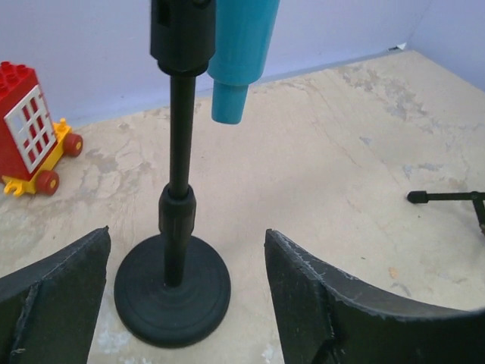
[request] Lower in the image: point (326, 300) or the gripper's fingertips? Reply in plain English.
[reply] Point (326, 300) is lower in the image.
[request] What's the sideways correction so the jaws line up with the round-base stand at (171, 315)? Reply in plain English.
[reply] Approximately 2.0 cm to the left.
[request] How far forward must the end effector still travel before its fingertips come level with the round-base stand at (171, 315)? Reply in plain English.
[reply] Close to 2.3 cm.
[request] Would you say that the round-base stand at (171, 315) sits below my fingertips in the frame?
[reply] Yes.
